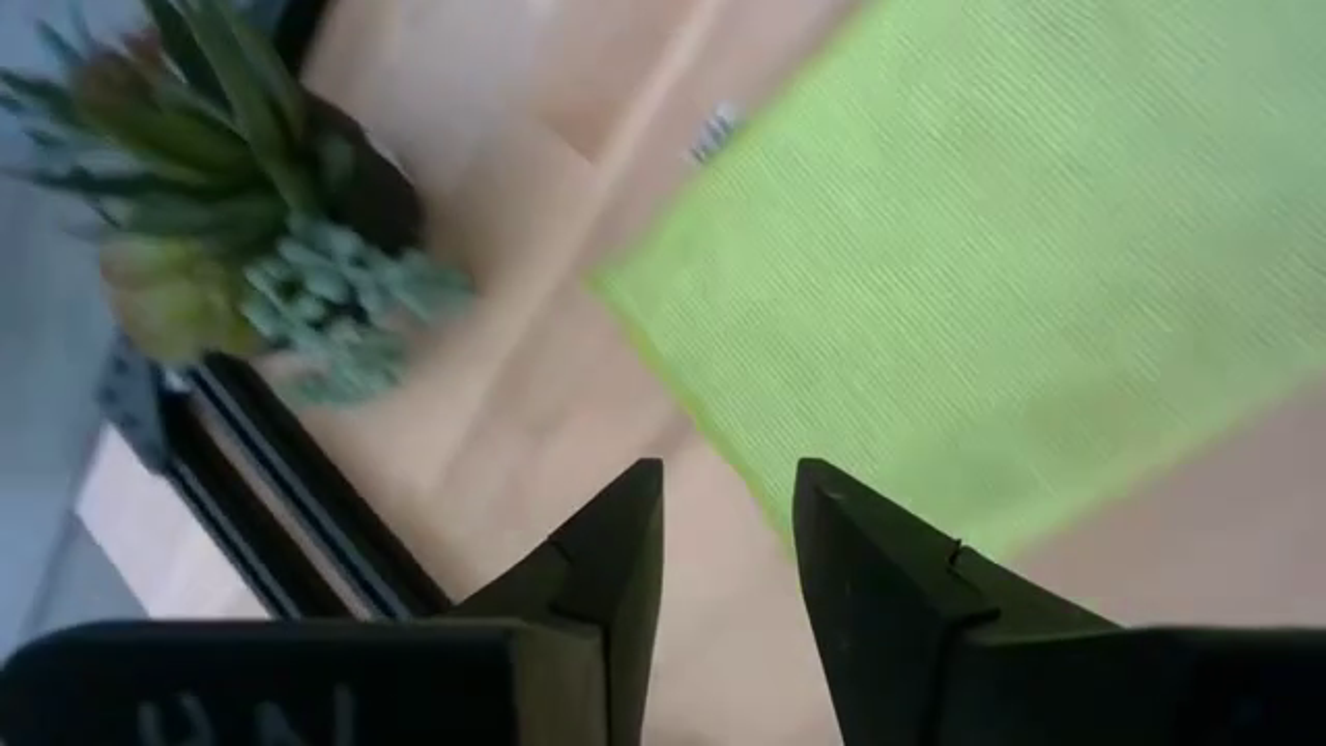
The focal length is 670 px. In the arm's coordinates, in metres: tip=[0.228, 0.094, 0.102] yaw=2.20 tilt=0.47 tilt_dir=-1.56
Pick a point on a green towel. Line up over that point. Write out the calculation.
Green towel: pixel (974, 291)
Where the gripper would land: (840, 411)
Error right in the image: about 0.038 m
Error up in the image: about 0.038 m
Image right, in the arm's axes = (cos(yaw), sin(yaw)) = (cos(2.20), sin(2.20)) = (-0.589, 0.808)
Image up, in the arm's axes = (-sin(yaw), cos(yaw)) = (-0.808, -0.589)
Move = error right * image right + error up * image up = 0.038 * (-0.589, 0.808) + 0.038 * (-0.808, -0.589) = (-0.053, 0.008) m
Goal = tip + move = (0.228, 0.094) + (-0.053, 0.008) = (0.175, 0.102) m
Length of the move = sqrt((-0.053)^2 + 0.008^2) = 0.054 m
Lined up before moving (within 0.02 m)? 0.054 >= 0.02, so no
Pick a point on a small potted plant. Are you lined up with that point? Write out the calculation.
Small potted plant: pixel (228, 173)
Where the gripper would land: (840, 411)
Error right in the image: about -0.165 m
Error up in the image: about 0.073 m
Image right, in the arm's axes = (cos(yaw), sin(yaw)) = (cos(2.20), sin(2.20)) = (-0.589, 0.808)
Image up, in the arm's axes = (-sin(yaw), cos(yaw)) = (-0.808, -0.589)
Move = error right * image right + error up * image up = -0.165 * (-0.589, 0.808) + 0.073 * (-0.808, -0.589) = (0.038, -0.176) m
Goal = tip + move = (0.228, 0.094) + (0.038, -0.176) = (0.266, -0.082) m
Length of the move = sqrt(0.038^2 + (-0.176)^2) = 0.180 m
Lined up (within 0.02 m)? 0.180 >= 0.02, so no
